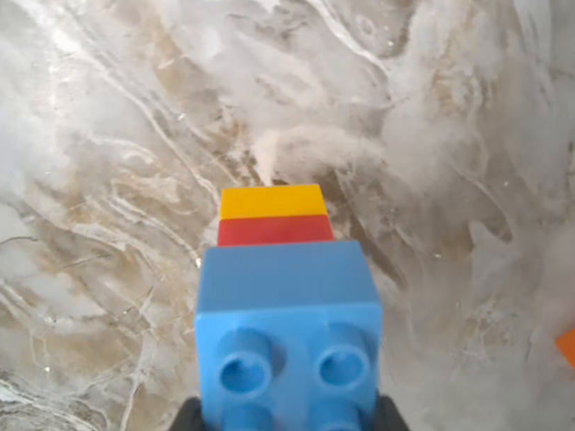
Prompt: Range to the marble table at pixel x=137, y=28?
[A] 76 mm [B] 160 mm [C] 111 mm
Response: [B]

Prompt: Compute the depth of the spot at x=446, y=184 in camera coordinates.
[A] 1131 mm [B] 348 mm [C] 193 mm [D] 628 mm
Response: [C]

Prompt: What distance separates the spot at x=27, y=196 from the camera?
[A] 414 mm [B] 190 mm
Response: [B]

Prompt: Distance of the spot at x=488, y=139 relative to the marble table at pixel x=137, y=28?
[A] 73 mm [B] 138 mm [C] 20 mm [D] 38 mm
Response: [B]

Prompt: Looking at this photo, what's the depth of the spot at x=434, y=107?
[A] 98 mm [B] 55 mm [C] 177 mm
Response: [C]

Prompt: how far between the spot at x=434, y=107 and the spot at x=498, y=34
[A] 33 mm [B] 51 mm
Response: [A]

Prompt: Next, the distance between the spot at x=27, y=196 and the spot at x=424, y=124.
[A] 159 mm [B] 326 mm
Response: [A]

